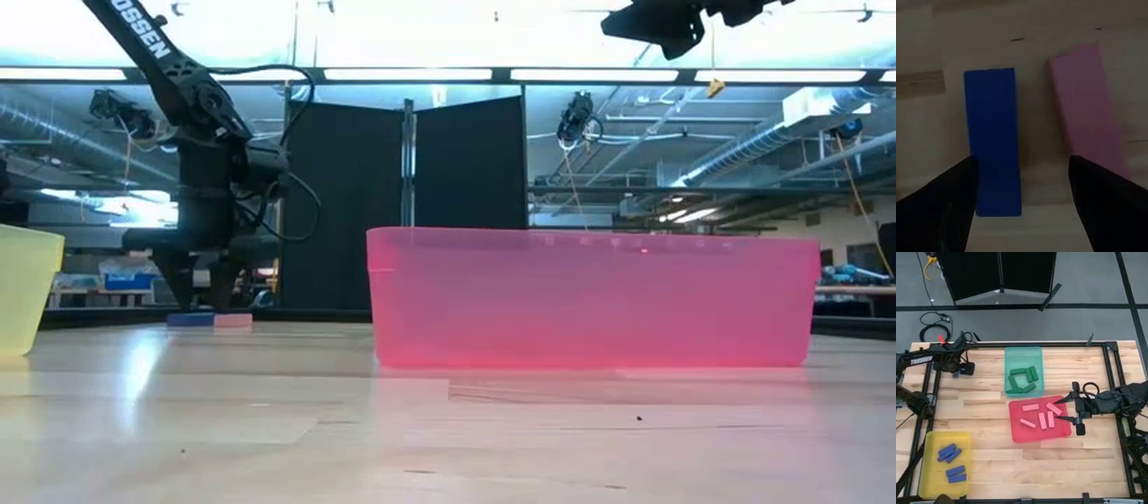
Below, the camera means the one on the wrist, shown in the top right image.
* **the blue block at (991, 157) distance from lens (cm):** 11.5
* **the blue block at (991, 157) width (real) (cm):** 2.4
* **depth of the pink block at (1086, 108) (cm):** 11.2
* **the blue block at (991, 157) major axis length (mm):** 76
